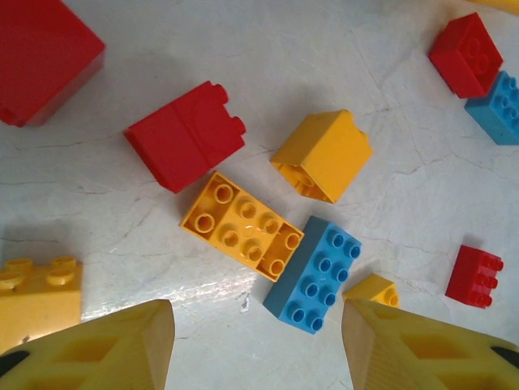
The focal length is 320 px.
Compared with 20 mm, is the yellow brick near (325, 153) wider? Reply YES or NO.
YES
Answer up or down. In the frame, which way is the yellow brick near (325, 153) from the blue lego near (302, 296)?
up
